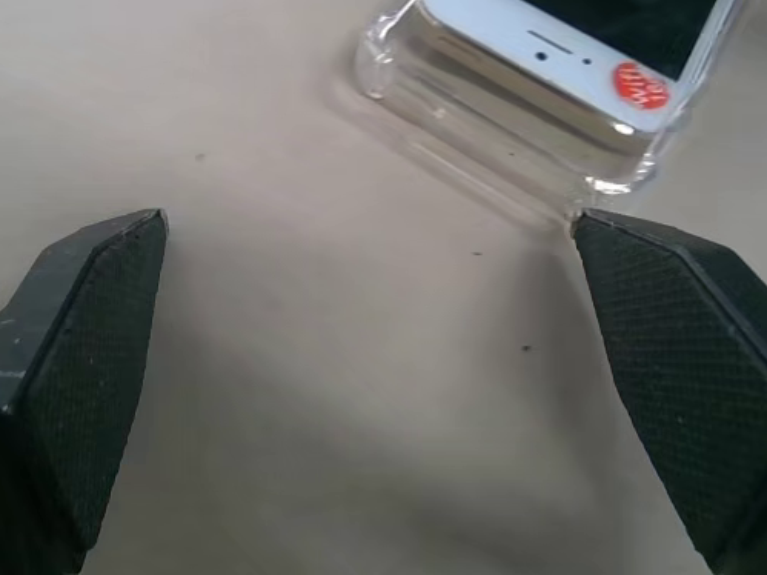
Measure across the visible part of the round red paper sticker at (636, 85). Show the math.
Actual span ~ 1.1 cm
Endpoints: (614, 71), (665, 104)
Span in the image = sqrt((665 - 614)**2 + (104 - 71)**2) = 61 px
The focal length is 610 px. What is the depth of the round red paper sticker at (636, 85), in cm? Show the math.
Distance = focal length * actual span / span in the image = 610 * 1.1 / 61 = 11.0 cm
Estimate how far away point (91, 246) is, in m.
0.076
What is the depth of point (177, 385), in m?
0.094
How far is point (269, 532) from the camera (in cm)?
8.6
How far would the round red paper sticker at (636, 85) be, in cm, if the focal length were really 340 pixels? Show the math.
Distance = focal length * actual span / span in the image = 340 * 1.1 / 61 = 6.1 cm
